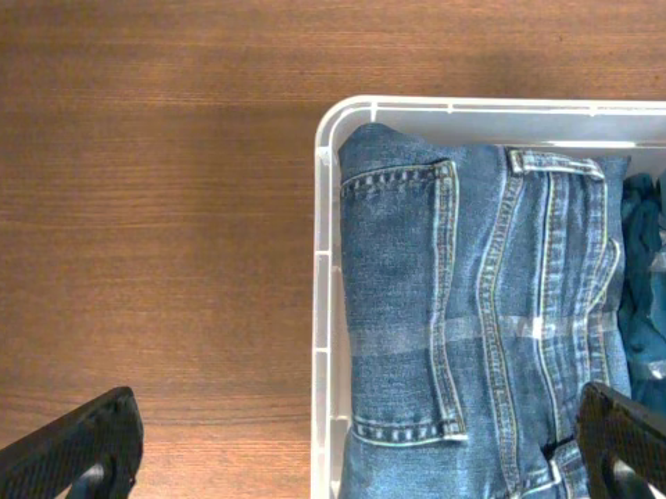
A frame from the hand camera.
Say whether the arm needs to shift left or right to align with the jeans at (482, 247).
Right.
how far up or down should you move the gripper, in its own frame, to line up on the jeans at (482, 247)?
42 millimetres down.
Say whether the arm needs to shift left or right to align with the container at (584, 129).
Right.
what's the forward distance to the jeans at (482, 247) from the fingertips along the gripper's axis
167 millimetres.
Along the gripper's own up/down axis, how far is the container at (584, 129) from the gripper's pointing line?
19 millimetres up.
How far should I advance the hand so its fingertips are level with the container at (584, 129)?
204 millimetres.
